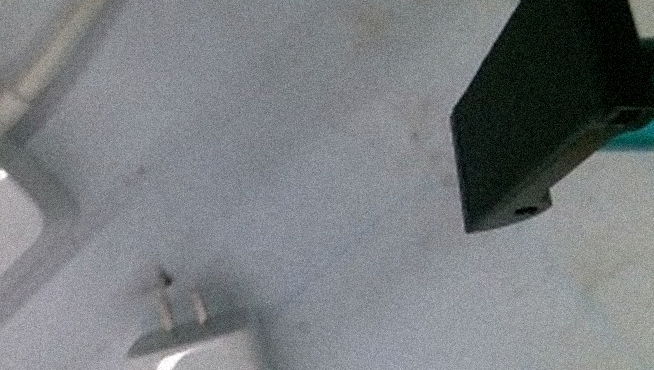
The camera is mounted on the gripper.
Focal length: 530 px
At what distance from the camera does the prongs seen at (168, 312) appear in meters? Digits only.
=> 0.202
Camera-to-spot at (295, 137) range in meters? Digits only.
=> 0.203
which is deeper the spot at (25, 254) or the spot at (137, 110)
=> spot at (137, 110)
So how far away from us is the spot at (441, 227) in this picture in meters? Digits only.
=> 0.213
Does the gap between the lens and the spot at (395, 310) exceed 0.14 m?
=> yes
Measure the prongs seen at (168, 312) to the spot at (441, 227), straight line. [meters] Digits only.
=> 0.113
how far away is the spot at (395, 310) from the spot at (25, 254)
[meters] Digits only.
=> 0.139
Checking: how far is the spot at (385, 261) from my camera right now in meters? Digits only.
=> 0.211
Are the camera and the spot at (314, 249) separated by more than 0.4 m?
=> no
